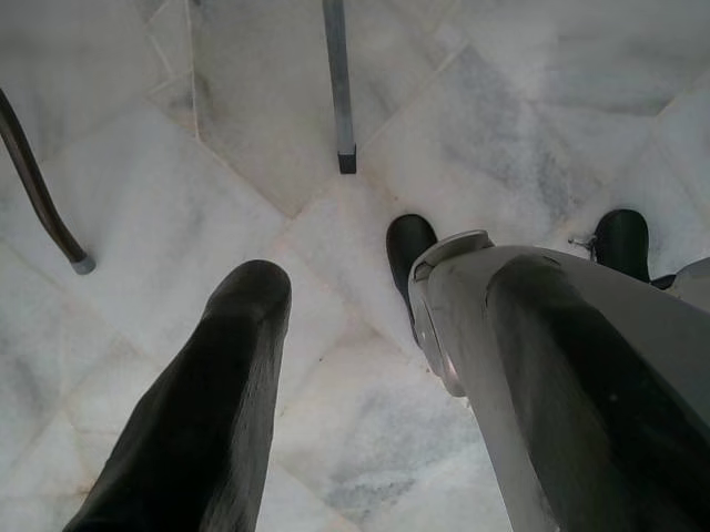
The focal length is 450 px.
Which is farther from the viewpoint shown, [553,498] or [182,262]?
[182,262]

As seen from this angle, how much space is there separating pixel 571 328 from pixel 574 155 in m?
0.58

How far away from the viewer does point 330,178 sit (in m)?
0.58

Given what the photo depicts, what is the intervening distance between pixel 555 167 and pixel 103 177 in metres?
0.59

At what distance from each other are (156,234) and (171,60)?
22.6 centimetres

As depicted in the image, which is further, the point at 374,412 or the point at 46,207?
the point at 374,412

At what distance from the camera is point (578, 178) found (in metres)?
0.58

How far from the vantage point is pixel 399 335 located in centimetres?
60.2

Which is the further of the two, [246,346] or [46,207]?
[46,207]

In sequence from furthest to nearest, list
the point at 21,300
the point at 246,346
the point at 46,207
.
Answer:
1. the point at 21,300
2. the point at 46,207
3. the point at 246,346

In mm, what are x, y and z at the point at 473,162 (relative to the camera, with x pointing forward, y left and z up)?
(579, -155, 140)

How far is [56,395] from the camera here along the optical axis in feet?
2.04

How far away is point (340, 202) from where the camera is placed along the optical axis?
58.6cm

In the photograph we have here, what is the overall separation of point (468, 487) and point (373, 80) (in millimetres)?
568

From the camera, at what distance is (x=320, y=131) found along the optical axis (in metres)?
0.57

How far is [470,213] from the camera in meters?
0.59

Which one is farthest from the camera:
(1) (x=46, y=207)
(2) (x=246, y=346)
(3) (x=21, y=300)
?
(3) (x=21, y=300)

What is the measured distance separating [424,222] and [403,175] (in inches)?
2.63

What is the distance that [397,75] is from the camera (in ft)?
1.87

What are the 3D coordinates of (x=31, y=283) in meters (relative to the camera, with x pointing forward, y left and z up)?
(0.604, 0.440, -0.018)

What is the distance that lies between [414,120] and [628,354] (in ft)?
1.80

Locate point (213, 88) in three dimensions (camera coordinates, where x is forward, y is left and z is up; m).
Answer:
(0.573, 0.182, 0.235)

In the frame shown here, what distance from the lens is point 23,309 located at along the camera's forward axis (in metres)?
0.61
